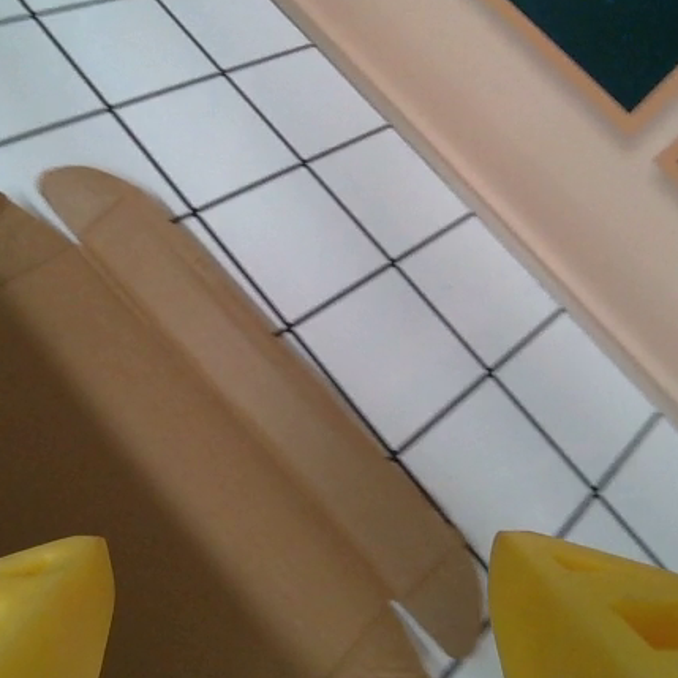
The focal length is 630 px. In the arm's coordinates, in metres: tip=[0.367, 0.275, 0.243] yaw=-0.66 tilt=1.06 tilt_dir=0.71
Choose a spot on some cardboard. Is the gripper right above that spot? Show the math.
Cardboard: pixel (10, 386)
Going straight down, the gripper lands at: (128, 673)
Offset right in the image ≈ -0.077 m
Offset up in the image ≈ 0.129 m
Image right, in the arm's axes = (cos(yaw), sin(yaw)) = (cos(-0.66), sin(-0.66)) = (0.790, -0.613)
Image up, in the arm's axes = (-sin(yaw), cos(yaw)) = (0.613, 0.790)
Move = offset right × image right + offset up × image up = -0.077 × (0.790, -0.613) + 0.129 × (0.613, 0.790) = (0.018, 0.149) m
Goal = tip + move = (0.367, 0.275) + (0.018, 0.149) = (0.385, 0.424) m
Length of the move = √(0.018² + 0.149²) = 0.150 m
Lined up (within 0.02 m)? 0.150 ≥ 0.02, so no
